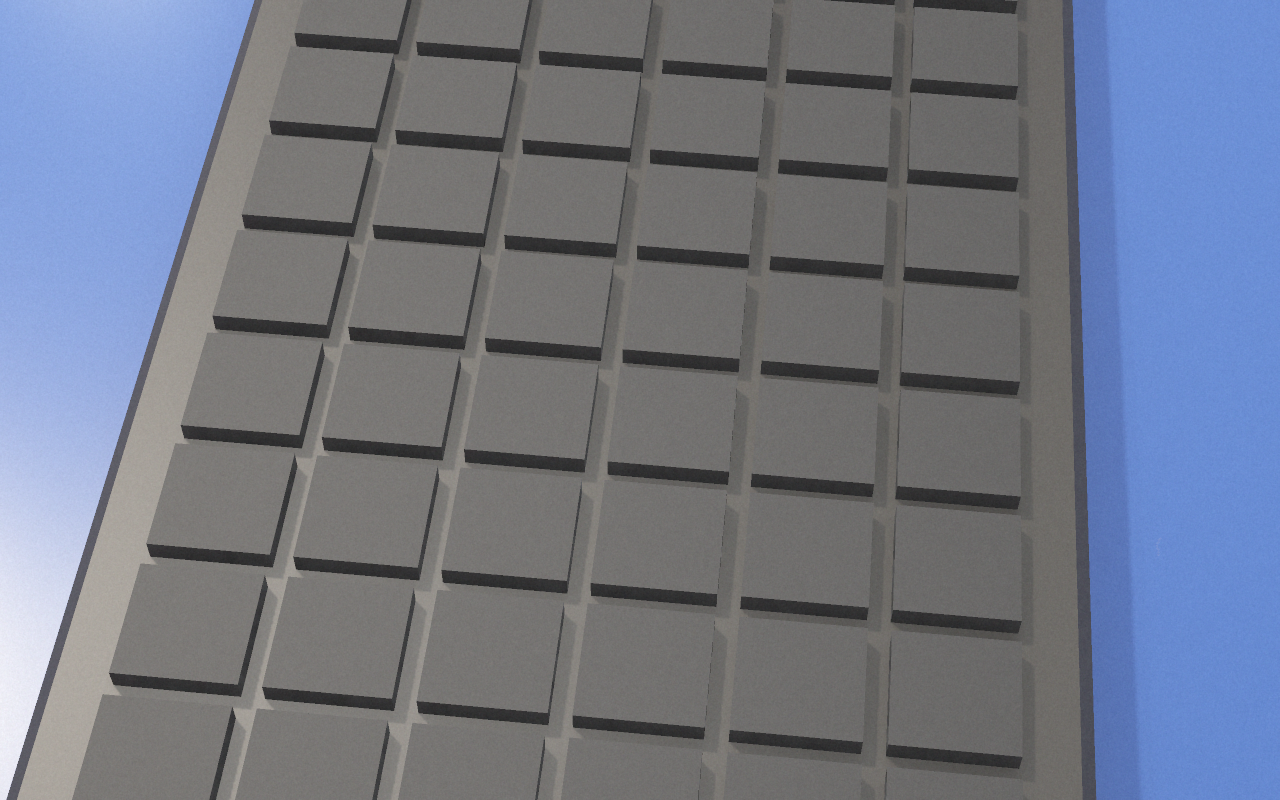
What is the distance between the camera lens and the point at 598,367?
296 mm

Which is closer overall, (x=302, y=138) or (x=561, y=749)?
(x=561, y=749)

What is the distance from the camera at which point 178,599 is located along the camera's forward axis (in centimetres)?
27.0

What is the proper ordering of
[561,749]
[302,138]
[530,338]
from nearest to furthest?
[561,749], [530,338], [302,138]

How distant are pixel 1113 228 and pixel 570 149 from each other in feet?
0.28

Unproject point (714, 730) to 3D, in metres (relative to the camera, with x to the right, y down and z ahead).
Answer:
(0.009, 0.040, 0.262)

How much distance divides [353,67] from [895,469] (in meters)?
0.11

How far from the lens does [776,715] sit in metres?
0.26

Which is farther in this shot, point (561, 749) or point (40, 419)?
point (40, 419)

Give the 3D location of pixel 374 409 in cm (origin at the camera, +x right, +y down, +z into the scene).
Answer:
(-3.5, 0.1, 28.8)

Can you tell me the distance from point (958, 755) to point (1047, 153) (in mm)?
104

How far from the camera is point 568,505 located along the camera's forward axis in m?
0.28

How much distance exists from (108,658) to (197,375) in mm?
43

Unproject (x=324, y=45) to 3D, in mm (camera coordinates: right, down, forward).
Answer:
(-49, -55, 334)

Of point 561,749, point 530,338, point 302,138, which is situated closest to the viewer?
point 561,749

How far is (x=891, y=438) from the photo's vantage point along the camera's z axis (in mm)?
289

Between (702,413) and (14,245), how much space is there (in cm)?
11.4

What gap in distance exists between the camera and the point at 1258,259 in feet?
1.07

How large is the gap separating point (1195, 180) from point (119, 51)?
17.5 cm

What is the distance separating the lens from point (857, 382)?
11.61 inches

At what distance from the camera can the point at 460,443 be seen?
28.8 cm

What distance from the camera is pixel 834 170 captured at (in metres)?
0.32

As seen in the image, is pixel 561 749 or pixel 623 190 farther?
pixel 623 190
